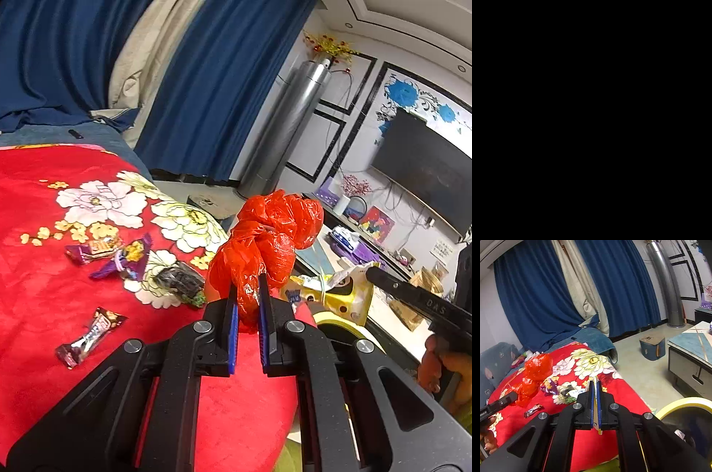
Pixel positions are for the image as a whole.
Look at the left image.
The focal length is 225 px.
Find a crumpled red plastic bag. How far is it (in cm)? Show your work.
Position in the image: (271, 232)
Edges: (230, 231), (291, 271)
Apparent span = √((291 - 230)² + (271 - 231)²) = 73 px
Physical span ≈ 4.6 cm
Depth = focal length × physical span / apparent span = 225 × 4.6 / 73 = 14.2 cm
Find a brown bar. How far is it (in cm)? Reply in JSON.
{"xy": [86, 337], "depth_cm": 13.5}
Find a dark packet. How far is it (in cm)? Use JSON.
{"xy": [180, 281], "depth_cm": 26.1}
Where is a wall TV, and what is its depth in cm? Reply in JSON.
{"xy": [427, 174], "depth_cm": 154.2}
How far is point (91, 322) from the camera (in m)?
0.150
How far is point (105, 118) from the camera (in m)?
1.067
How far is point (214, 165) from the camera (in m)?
2.228
